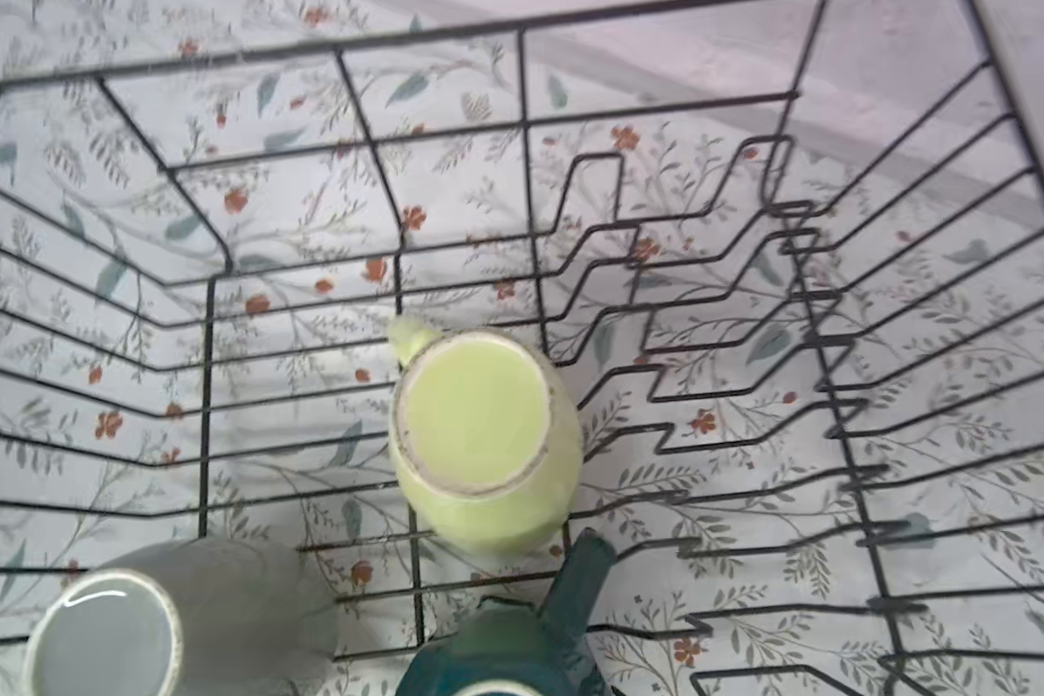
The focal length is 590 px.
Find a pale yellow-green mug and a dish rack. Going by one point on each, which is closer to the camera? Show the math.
Pale yellow-green mug: pixel (482, 425), depth ≈ 19.9 cm
Dish rack: pixel (883, 501), depth ≈ 31.4 cm
Depths: 19.9 < 31.4
Answer: pale yellow-green mug
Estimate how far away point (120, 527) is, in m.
0.33
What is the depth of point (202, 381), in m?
0.35
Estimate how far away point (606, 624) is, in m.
0.30
